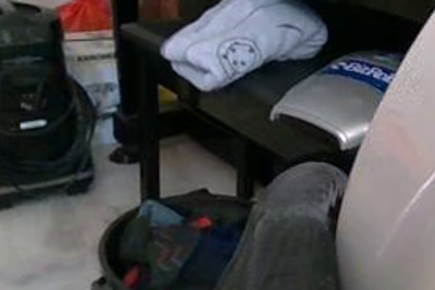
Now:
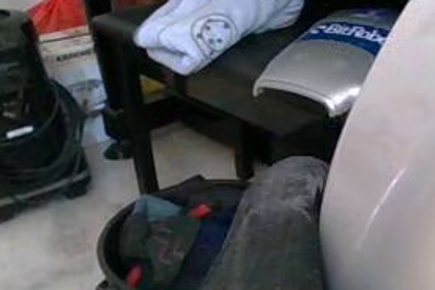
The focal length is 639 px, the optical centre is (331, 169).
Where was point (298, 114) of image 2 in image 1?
[309, 142]
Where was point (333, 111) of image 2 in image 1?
[345, 143]
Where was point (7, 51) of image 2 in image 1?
[33, 45]
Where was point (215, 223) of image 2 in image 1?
[215, 236]
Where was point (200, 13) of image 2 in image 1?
[228, 35]
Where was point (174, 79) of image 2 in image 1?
[189, 93]
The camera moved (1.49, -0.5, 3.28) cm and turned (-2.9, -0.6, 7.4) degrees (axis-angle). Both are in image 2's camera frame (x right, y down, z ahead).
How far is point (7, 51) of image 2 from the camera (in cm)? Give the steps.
Same point in image 1: (33, 45)
Lens distortion: small
With the camera's turn undone = (33, 45) rotated by (2.9, 0.6, -7.4) degrees = (23, 51)
Parallax in x = 23 - 7 = 16 px
Pixels from centre = 23 - 331 = -308 px
Depth = (focal length · move right - pixels from centre · move ahead) / parallax = (639 · 1.49 - (-308) · 3.28) / 16 = (952.11 - (-1010.24)) / 16 = 1962.35 / 16 = 122.6 cm
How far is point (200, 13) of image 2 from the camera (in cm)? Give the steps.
Same point in image 1: (228, 35)
Lens distortion: small
With the camera's turn undone = (228, 35) rotated by (2.9, 0.6, -7.4) degrees = (215, 15)
Parallax in x = 215 - 200 = 15 px
Pixels from centre = 215 - 331 = -116 px
Depth = (focal length · move right - pixels from centre · move ahead) / parallax = (639 · 1.49 - (-116) · 3.28) / 15 = (952.11 - (-380.48)) / 15 = 1332.59 / 15 = 88.8 cm
